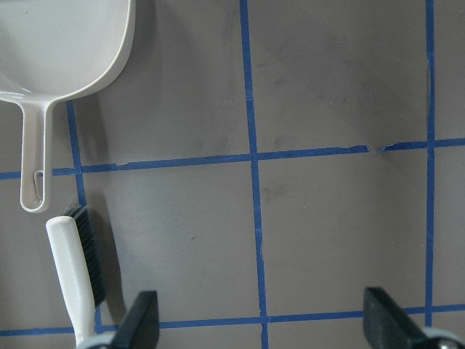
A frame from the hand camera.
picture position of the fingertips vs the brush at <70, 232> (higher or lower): Lower.
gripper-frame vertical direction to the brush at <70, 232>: Down.
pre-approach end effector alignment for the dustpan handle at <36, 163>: Left 24.9 cm and up 4.8 cm.
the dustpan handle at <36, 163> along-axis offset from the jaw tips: 24.8 cm.
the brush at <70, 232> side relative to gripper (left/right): Left.
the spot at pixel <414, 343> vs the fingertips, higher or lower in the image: Lower.
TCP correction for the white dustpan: Left 23.6 cm and up 19.7 cm.
